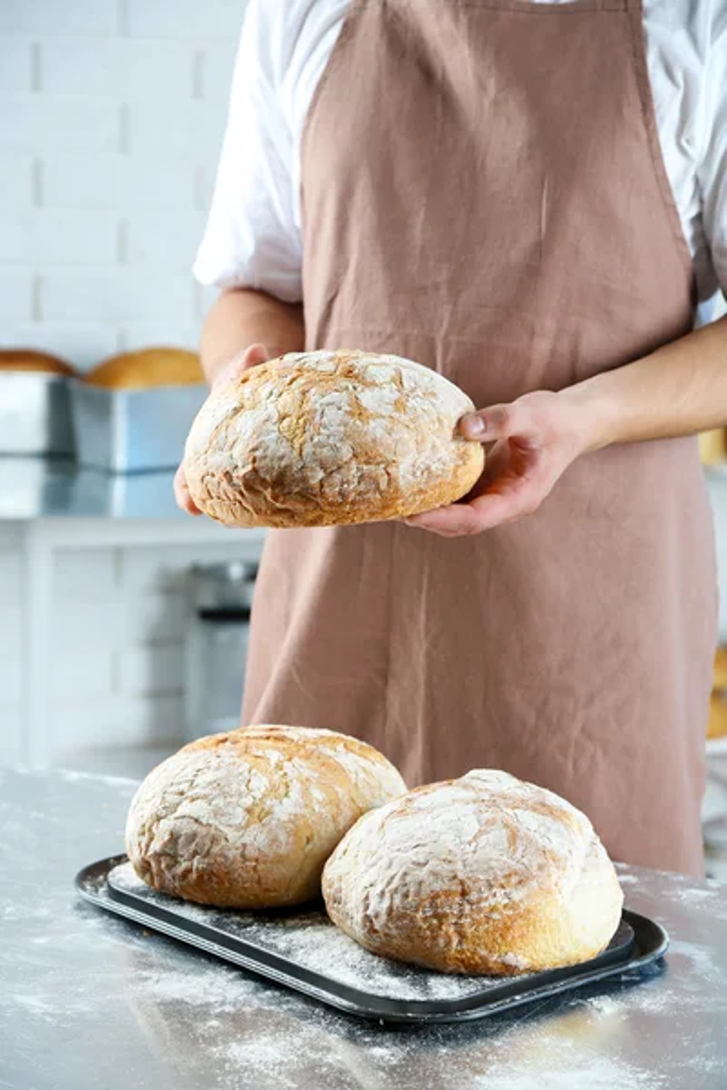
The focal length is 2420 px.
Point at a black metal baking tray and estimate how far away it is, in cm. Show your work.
Pixel: (349, 965)
Opposite edges: (82, 894), (660, 954)
Size in pixels = sqrt((660 - 82)^2 + (954 - 894)^2) = 581 px
Actual size ≈ 40.5 cm
Depth = focal length * actual size / size in pixels = 2420 * 40.5 / 581 = 168.7 cm
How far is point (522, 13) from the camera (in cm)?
220.6
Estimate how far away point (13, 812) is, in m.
2.091
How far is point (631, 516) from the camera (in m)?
2.254
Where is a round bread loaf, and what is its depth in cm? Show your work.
Pixel: (329, 444)
Opposite edges: (188, 455), (478, 444)
Size in pixels = sqrt((478 - 188)^2 + (455 - 444)^2) = 290 px
Actual size ≈ 22.2 cm
Depth = focal length * actual size / size in pixels = 2420 * 22.2 / 290 = 185.3 cm
